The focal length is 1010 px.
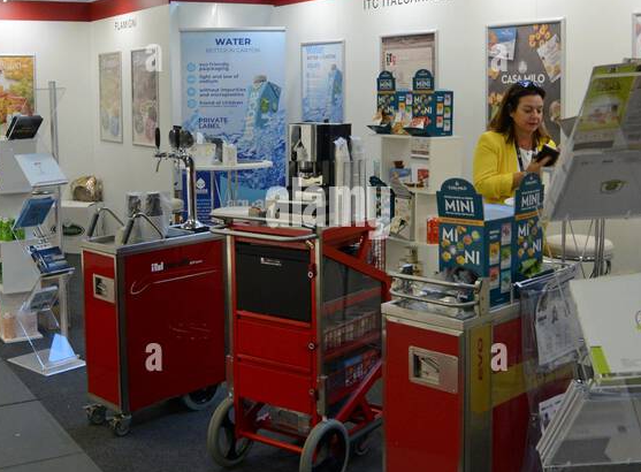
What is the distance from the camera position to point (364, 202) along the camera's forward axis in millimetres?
5912

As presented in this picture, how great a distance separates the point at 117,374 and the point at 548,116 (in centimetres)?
321

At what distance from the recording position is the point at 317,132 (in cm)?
673

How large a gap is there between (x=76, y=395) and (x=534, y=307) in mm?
3050

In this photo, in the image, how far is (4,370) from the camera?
5.89 m

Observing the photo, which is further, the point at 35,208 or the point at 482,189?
the point at 35,208

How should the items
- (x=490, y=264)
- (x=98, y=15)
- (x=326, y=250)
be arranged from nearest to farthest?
(x=490, y=264) → (x=326, y=250) → (x=98, y=15)

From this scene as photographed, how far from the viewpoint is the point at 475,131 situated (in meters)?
7.14

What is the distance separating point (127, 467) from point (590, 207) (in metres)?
2.97

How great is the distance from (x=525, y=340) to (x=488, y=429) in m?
0.31

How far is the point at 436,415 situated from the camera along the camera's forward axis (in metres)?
3.07

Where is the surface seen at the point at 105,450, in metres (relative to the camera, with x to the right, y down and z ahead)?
(-0.97, 0.97, 4.56)

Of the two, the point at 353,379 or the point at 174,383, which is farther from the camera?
the point at 174,383

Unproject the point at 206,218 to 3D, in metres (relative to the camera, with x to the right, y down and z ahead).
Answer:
(-0.89, -0.14, 7.91)

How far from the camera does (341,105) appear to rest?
8.62 metres

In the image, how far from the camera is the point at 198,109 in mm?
9268

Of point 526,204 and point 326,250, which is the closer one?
point 526,204

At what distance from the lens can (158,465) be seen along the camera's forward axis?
4.36 m

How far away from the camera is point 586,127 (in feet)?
5.84

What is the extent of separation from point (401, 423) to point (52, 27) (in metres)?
9.11

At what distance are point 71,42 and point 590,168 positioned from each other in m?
10.2

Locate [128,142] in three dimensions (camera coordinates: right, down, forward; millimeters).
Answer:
(-1993, -970, 10520)

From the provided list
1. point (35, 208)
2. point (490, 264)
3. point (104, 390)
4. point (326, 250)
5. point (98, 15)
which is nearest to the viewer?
point (490, 264)
